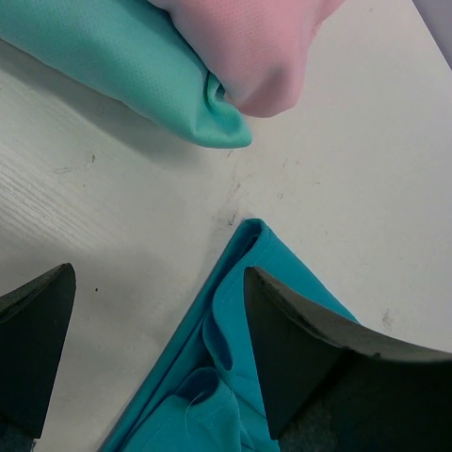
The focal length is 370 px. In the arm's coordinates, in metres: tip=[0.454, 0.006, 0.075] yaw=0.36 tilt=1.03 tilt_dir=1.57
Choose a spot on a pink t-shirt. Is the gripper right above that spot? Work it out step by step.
Pink t-shirt: pixel (252, 42)
Spot straight below the gripper: (111, 265)
Error right in the picture ≈ 0.029 m
Error up in the picture ≈ 0.093 m
Picture right, in the arm's axes = (cos(yaw), sin(yaw)) = (cos(0.36), sin(0.36)) = (0.936, 0.352)
Picture up, in the arm's axes = (-sin(yaw), cos(yaw)) = (-0.352, 0.936)
Move = error right × picture right + error up × picture up = 0.029 × (0.936, 0.352) + 0.093 × (-0.352, 0.936) = (-0.006, 0.097) m
Goal = tip + move = (0.454, 0.006) + (-0.006, 0.097) = (0.448, 0.103) m
Distance to move = √((-0.006)² + 0.097²) = 0.097 m
Lined up (within 0.02 m)? 0.097 ≥ 0.02, so no
